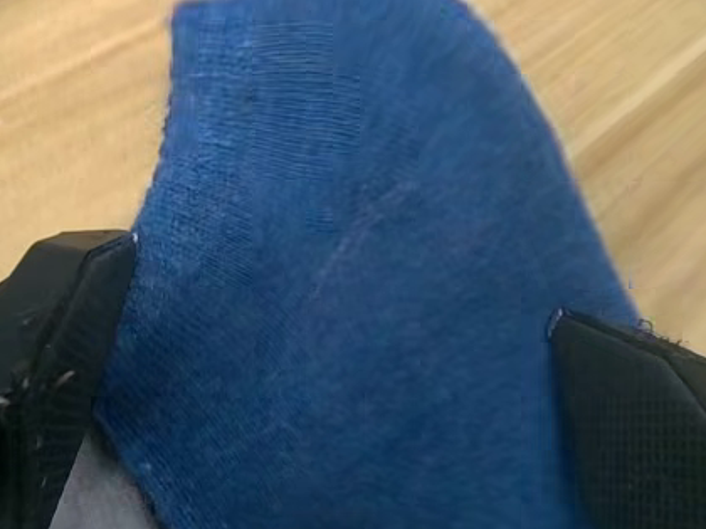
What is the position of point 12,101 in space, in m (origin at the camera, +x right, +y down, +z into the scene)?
(-0.071, -0.034, 0.134)

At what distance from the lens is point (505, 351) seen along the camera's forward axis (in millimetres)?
105

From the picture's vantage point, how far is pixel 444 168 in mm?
113

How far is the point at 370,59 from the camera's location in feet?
0.385

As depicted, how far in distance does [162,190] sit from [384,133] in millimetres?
39

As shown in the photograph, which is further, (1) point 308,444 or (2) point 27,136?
(2) point 27,136

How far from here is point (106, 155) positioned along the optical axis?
0.414 feet

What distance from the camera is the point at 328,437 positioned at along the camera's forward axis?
0.095 meters

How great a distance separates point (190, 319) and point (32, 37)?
8.7 centimetres

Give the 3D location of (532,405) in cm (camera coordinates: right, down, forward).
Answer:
(2.7, 2.1, 10.3)

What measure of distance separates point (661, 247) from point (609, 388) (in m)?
0.057

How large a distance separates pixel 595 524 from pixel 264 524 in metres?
0.045

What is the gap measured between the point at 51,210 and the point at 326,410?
66 mm

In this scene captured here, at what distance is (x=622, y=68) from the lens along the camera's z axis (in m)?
0.165

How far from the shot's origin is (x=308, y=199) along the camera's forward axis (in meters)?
0.107

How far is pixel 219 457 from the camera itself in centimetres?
9.1

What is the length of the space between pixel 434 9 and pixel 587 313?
6.3cm

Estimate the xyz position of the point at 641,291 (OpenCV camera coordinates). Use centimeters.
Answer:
(5.5, 0.5, 13.2)

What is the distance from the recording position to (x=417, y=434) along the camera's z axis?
0.098 metres

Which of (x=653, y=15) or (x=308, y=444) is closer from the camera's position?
(x=308, y=444)

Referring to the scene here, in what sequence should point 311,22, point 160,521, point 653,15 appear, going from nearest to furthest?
point 160,521, point 311,22, point 653,15

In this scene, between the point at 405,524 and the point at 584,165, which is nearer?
the point at 405,524

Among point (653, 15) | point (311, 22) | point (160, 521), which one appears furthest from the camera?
point (653, 15)
